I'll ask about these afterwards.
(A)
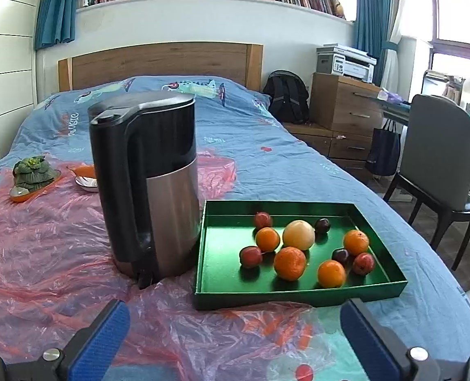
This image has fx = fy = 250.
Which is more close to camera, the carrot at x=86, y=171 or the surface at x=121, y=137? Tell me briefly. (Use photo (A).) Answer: Should be the surface at x=121, y=137.
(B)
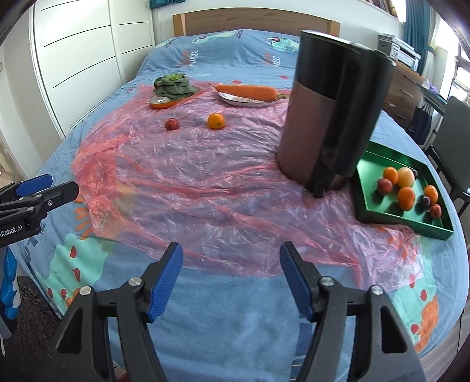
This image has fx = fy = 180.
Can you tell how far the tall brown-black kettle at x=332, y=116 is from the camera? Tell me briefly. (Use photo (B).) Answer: Depth: 19.0 cm.
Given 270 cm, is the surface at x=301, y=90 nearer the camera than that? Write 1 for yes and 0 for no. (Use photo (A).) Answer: 1
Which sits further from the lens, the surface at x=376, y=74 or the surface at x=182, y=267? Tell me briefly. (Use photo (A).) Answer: That would be the surface at x=376, y=74.
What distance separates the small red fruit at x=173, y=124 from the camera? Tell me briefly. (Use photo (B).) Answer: 39.7 cm from the camera.
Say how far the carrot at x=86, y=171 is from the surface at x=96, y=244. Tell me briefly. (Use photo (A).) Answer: I'd say 28.9 cm.
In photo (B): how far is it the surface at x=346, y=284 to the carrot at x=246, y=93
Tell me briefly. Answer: Around 51.4 cm, point to point.
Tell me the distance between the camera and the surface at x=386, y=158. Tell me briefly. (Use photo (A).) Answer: Close to 155.5 cm.
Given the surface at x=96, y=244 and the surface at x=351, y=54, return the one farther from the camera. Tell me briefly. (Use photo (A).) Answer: The surface at x=351, y=54.
